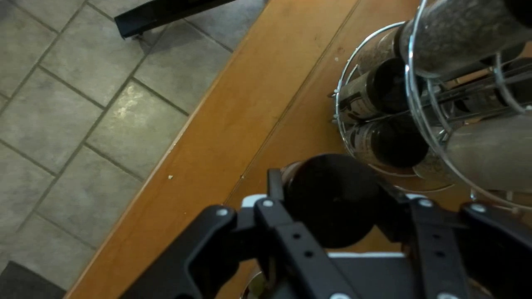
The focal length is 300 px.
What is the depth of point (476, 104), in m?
0.206
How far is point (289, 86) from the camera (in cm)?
34.3
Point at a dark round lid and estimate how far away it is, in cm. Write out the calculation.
Position in the image: (335, 207)
Endpoints: (300, 161), (370, 229)
Size in pixels = sqrt((370 - 300)^2 + (229 - 161)^2) = 98 px
Physical size ≈ 4.3 cm
Depth = focal length * physical size / size in pixels = 300 * 4.3 / 98 = 13.2 cm
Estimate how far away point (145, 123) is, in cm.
116.2
